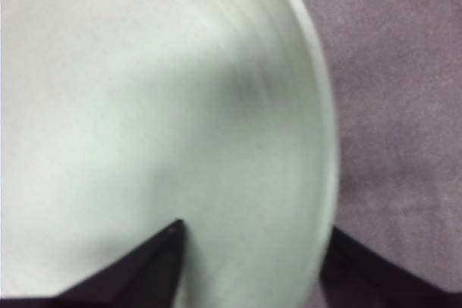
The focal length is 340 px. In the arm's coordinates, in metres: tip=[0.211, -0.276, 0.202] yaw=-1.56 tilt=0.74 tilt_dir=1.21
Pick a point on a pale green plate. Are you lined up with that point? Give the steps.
Pale green plate: pixel (164, 99)
Going straight down, the gripper lands at: (248, 229)
Gap right in the picture ≈ -0.028 m
Gap up in the picture ≈ 0.050 m
Picture right, in the arm's axes = (cos(yaw), sin(yaw)) = (cos(-1.56), sin(-1.56)) = (0.011, -1.000)
Picture up, in the arm's axes = (-sin(yaw), cos(yaw)) = (1.000, 0.011)
Move = gap right · picture right + gap up · picture up = -0.028 · (0.011, -1.000) + 0.050 · (1.000, 0.011) = (0.050, 0.029) m
Goal = tip + move = (0.211, -0.276) + (0.050, 0.029) = (0.261, -0.247) m
Distance to move = √(0.050² + 0.029²) = 0.058 m
Lined up (within 0.02 m)? 0.058 ≥ 0.02, so no
